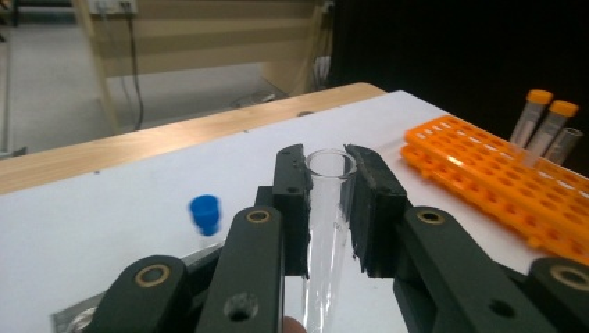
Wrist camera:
width (the blue-capped tube) (millimeters):
14
the blue-capped tube z-depth (millimeters):
157
longest side of the blue-capped tube (millimeters):
22
